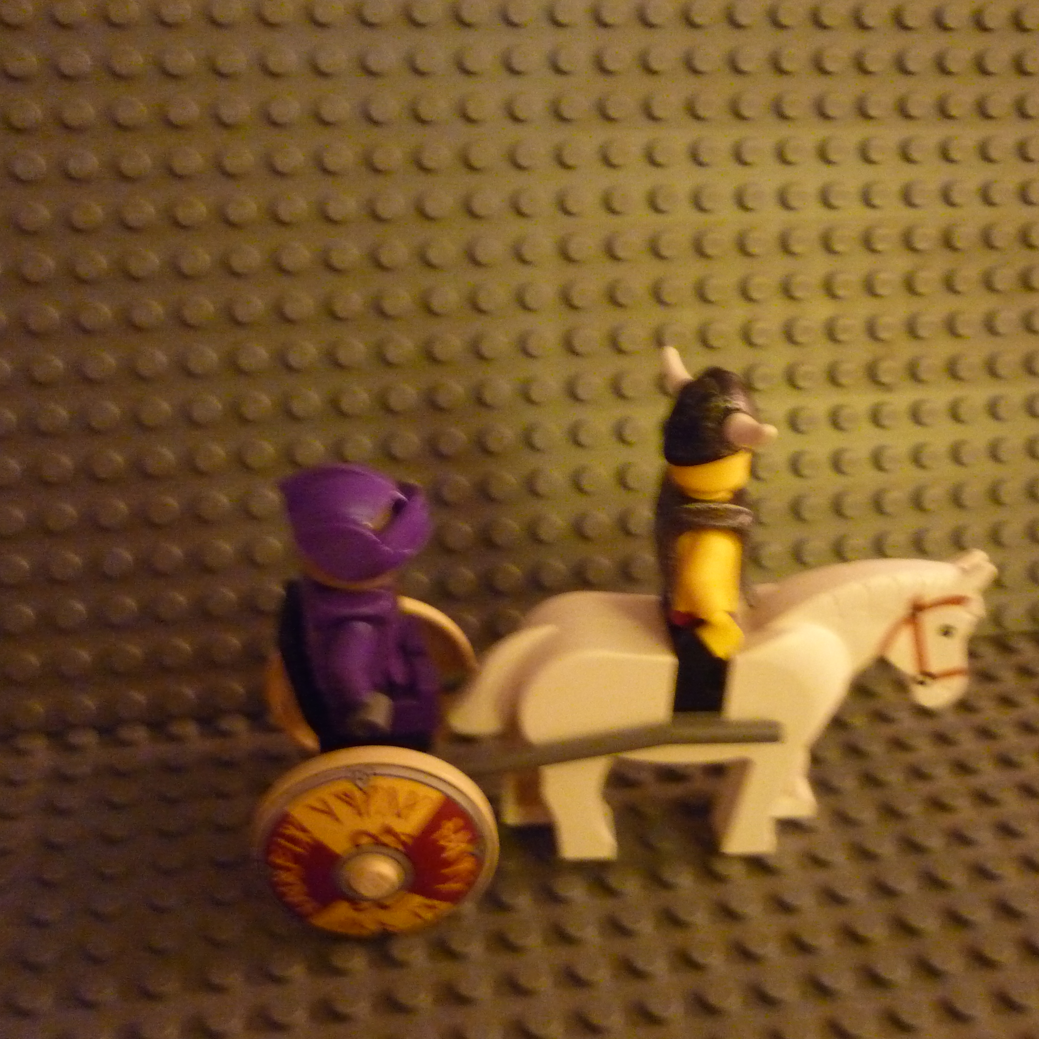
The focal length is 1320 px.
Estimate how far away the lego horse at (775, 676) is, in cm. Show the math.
Endpoints: (449, 726), (966, 668)
Actual size ≈ 7.7 cm
Apparent size = √((966 - 449)² + (726 - 668)²) = 520 px
Distance = focal length × actual size / apparent size = 1320 × 7.7 / 520 = 19.5 cm
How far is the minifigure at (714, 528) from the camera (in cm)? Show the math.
Endpoints: (719, 367), (705, 713)
Actual size ≈ 4.8 cm
Apparent size = √((719 - 705)² + (713 - 367)²) = 346 px
Distance = focal length × actual size / apparent size = 1320 × 4.8 / 346 = 18.3 cm
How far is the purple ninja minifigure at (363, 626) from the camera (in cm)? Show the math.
Endpoints: (344, 463), (364, 745)
Actual size ≈ 3.9 cm
Apparent size = √((364 - 344)² + (745 - 463)²) = 283 px
Distance = focal length × actual size / apparent size = 1320 × 3.9 / 283 = 18.2 cm
